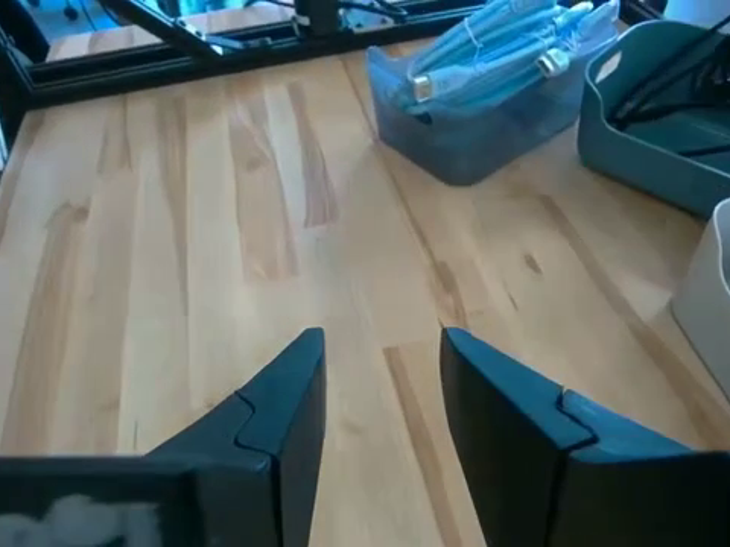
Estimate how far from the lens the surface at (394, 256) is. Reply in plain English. The estimated depth of the surface at (394, 256) from the camera is 38.9 centimeters.
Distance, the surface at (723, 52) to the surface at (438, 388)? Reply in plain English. The 3D distance between the surface at (723, 52) and the surface at (438, 388) comes to 34.8 centimeters.
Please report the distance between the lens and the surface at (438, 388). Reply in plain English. Seen from the camera, the surface at (438, 388) lies at a depth of 31.6 centimeters.
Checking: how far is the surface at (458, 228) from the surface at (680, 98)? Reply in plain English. A straight line from the surface at (458, 228) to the surface at (680, 98) would be 24.0 centimeters long.
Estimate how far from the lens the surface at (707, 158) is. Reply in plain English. Looking through the camera, the surface at (707, 158) is about 43.8 centimeters away.
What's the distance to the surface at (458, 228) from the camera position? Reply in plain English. The surface at (458, 228) is at a depth of 40.4 centimeters.
